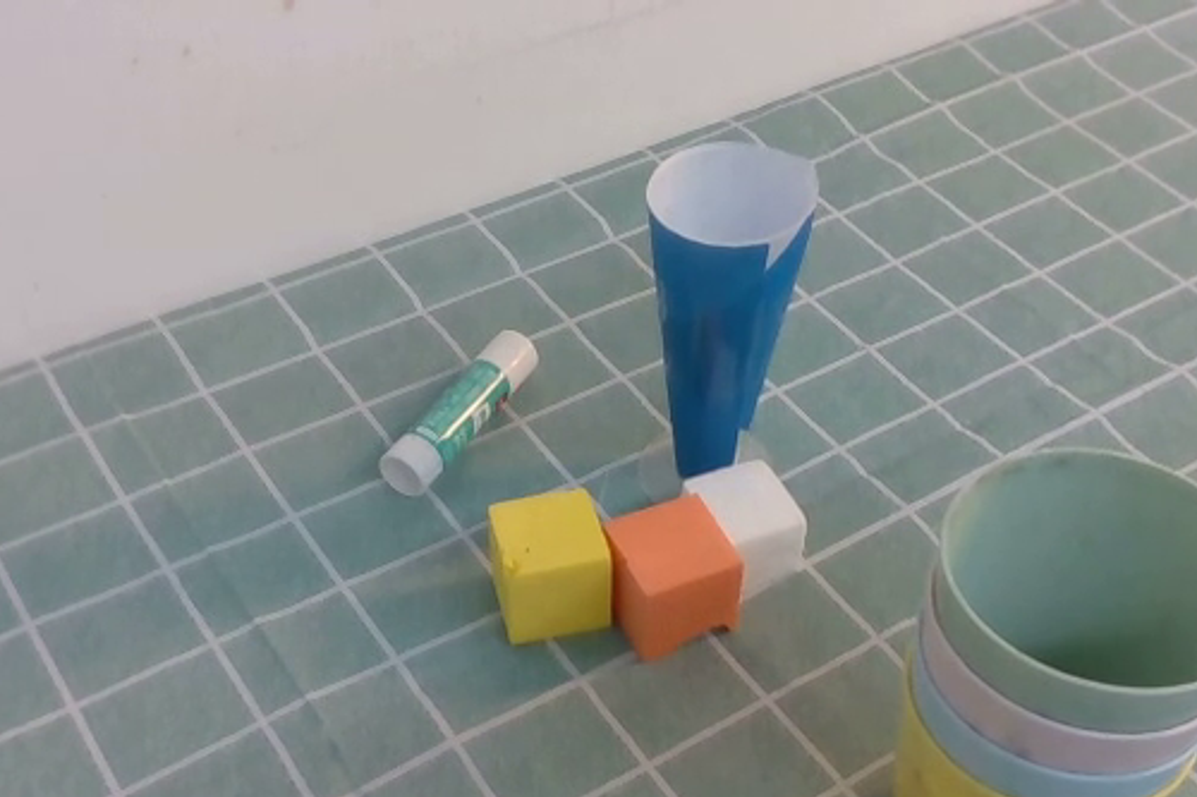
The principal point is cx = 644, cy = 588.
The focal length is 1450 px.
Input: Give the light blue cup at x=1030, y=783's coordinates in the camera frame, in millimetres, with axes x right, y down, z forward.
Output: [93, 46, 351]
